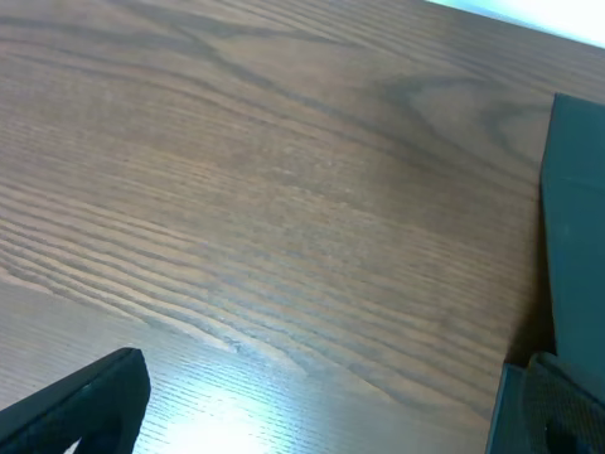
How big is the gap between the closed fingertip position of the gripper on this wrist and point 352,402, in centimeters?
25.1

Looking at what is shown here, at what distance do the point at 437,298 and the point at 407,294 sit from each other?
2.5 cm

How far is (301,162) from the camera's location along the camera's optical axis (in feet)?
1.174

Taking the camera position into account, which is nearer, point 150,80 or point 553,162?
point 553,162

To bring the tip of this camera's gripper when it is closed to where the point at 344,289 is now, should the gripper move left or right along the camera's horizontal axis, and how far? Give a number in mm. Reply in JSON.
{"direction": "right", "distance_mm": 29}

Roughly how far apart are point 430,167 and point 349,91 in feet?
0.326

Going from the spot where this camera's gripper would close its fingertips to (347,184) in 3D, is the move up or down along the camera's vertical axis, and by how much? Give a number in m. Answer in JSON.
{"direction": "up", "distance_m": 0.070}

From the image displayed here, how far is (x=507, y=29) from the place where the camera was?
1.205ft

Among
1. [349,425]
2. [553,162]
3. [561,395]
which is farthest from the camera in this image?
[553,162]

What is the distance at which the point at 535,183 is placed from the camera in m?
0.340

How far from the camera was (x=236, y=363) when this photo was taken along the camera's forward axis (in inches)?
13.09

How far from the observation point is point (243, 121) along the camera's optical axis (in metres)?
0.368

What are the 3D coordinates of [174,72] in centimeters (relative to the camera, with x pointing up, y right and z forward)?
(14.1, -11.6, 38.1)

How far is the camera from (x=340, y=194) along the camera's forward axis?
1.150 ft

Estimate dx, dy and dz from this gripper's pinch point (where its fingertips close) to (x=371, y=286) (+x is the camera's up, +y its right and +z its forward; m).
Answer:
(-0.016, 0.051, 0.240)

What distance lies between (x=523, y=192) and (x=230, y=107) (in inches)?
10.56

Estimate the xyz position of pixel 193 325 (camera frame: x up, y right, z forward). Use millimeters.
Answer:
(-81, -88, 340)

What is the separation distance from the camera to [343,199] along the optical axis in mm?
349

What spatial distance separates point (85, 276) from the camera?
1.160 ft

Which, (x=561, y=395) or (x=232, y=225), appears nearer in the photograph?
(x=561, y=395)

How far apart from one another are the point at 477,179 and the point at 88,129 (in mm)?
345

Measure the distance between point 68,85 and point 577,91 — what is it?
46.4 centimetres

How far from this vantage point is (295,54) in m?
0.376

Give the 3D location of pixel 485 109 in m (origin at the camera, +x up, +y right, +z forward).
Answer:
(0.106, 0.164, 0.355)

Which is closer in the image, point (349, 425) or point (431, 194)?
point (349, 425)

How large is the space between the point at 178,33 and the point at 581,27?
0.376 meters

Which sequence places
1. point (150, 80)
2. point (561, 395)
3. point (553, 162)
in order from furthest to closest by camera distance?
point (150, 80), point (553, 162), point (561, 395)
